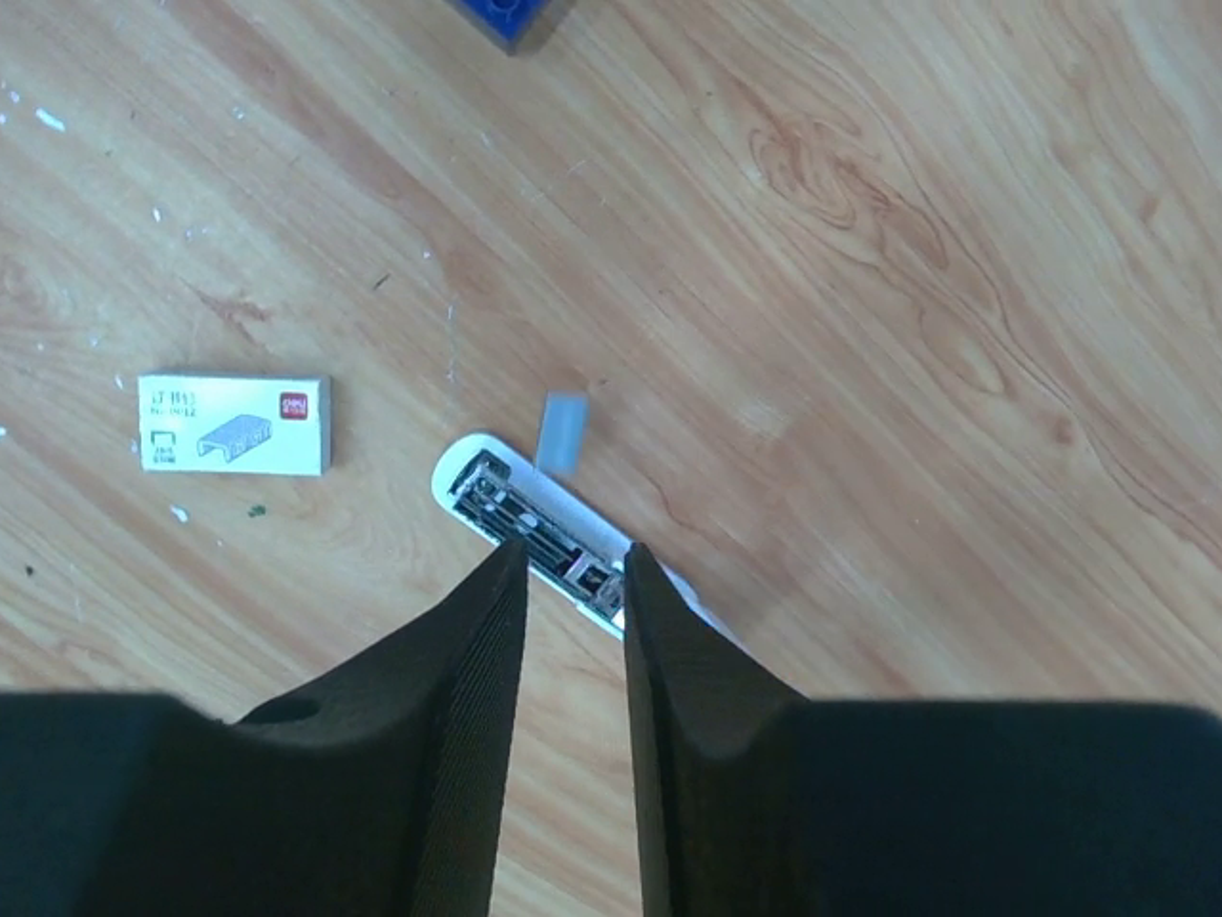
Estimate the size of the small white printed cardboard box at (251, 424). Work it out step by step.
Real span ≈ 5.6 cm
Opposite edges: (141, 422), (330, 426)
Span in the image = √((330 − 141)² + (426 − 422)²) = 189 px
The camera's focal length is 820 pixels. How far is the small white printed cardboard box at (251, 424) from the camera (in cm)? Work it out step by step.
Depth = focal length × real span ÷ span in the image = 820 × 5.6 ÷ 189 = 24.3 cm
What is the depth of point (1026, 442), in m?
0.304
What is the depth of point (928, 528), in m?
0.308
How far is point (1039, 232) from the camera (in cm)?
28.7
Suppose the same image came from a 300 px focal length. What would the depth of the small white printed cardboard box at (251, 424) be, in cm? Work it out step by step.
Depth = focal length × real span ÷ span in the image = 300 × 5.6 ÷ 189 = 8.9 cm
